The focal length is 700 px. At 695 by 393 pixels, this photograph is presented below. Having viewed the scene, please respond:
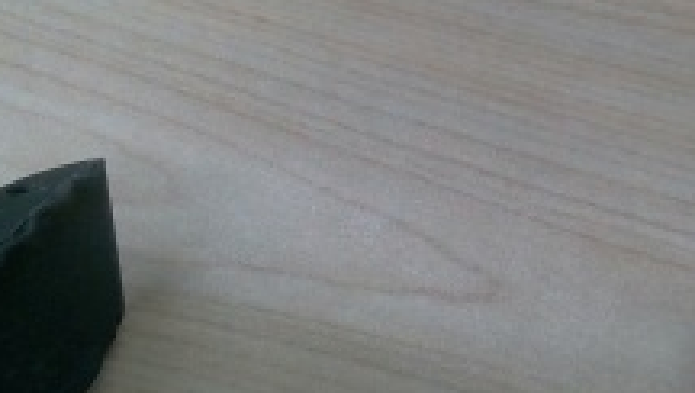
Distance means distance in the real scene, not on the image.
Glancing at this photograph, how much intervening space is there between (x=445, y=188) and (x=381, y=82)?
0.84 inches

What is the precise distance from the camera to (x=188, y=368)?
101 millimetres

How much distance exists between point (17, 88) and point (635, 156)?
10.1 cm

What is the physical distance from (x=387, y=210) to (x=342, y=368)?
2.4 cm

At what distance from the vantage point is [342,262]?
104 millimetres

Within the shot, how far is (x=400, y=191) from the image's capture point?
0.11 metres

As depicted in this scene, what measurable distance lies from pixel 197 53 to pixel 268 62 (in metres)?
0.01

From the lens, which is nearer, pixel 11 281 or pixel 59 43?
pixel 11 281

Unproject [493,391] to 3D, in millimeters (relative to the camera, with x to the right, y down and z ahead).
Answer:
(20, 26, 96)

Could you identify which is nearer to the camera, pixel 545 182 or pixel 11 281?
pixel 11 281

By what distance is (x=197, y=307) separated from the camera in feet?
0.34

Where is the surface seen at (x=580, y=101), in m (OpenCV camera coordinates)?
(0.038, -0.015, 0.111)

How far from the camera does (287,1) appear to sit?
4.79 inches

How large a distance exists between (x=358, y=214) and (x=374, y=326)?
0.056 feet

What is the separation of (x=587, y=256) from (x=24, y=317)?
0.241ft

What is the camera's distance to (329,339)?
3.96 inches

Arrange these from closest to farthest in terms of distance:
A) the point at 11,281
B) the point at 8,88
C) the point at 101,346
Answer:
the point at 11,281, the point at 101,346, the point at 8,88

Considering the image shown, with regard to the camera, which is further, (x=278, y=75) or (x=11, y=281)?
(x=278, y=75)

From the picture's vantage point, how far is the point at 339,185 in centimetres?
10.9

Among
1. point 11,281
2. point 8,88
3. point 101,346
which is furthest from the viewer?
point 8,88

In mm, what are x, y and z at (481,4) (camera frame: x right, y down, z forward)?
(23, -33, 119)

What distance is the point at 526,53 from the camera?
0.376 ft

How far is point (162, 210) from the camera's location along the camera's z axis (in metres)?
0.11
